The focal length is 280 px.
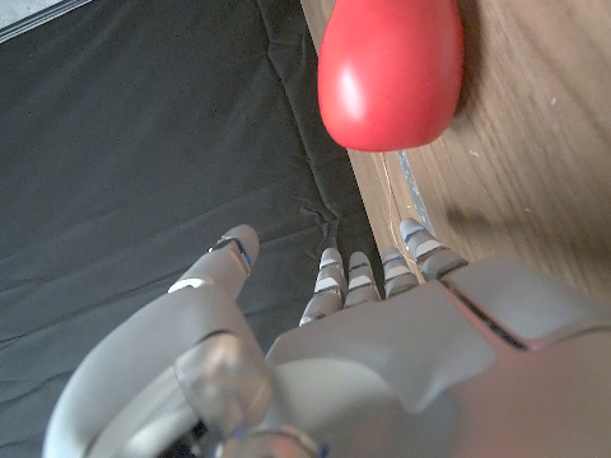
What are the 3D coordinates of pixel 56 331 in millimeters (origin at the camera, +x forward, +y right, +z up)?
(537, -456, -174)

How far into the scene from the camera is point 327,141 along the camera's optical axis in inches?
22.23

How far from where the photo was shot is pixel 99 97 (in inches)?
27.24

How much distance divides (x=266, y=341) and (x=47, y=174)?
0.600 meters

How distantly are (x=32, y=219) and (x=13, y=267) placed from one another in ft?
0.313

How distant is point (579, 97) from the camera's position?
0.091 meters

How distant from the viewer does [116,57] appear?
2.357ft

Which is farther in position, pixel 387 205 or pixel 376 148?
pixel 387 205

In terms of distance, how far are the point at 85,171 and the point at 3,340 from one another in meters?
0.331

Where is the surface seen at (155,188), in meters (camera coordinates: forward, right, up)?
(0.595, -0.304, 0.074)

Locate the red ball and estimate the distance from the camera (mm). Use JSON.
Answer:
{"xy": [391, 70], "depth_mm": 123}

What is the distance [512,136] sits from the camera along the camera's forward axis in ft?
0.407

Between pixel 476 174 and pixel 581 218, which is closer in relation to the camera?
pixel 581 218

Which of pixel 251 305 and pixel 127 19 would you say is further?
pixel 127 19

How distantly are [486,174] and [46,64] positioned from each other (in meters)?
1.020

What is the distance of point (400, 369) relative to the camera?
0.055 metres

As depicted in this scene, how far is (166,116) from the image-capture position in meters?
0.645

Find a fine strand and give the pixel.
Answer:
(391, 195)

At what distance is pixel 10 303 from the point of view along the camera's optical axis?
0.570 meters
